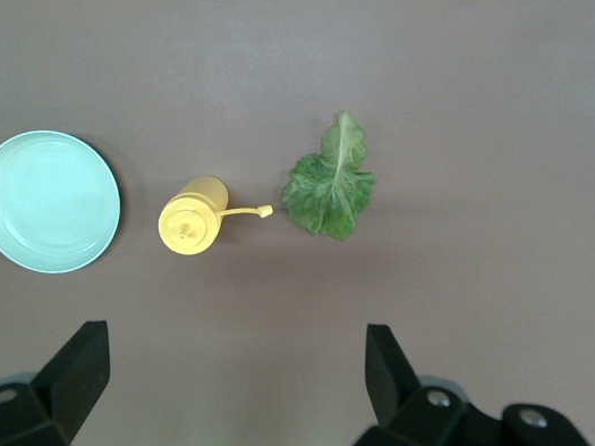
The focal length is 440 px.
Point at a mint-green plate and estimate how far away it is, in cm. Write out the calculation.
Location: (47, 195)
Opposite edges: (48, 131), (48, 272)
Size in pixels = 272 - 131 = 141 px
Physical size ~ 19.8 cm
Depth = focal length * physical size / size in pixels = 440 * 19.8 / 141 = 61.8 cm
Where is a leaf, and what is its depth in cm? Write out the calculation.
Location: (326, 193)
Opposite edges: (300, 225), (366, 148)
Size in pixels = sqrt((366 - 300)**2 + (225 - 148)**2) = 101 px
Physical size ~ 13.8 cm
Depth = focal length * physical size / size in pixels = 440 * 13.8 / 101 = 60.1 cm
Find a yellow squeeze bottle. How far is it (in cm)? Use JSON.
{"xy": [190, 219], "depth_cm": 44.3}
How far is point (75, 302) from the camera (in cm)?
64.0
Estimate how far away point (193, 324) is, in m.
0.64
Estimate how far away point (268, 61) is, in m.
0.59
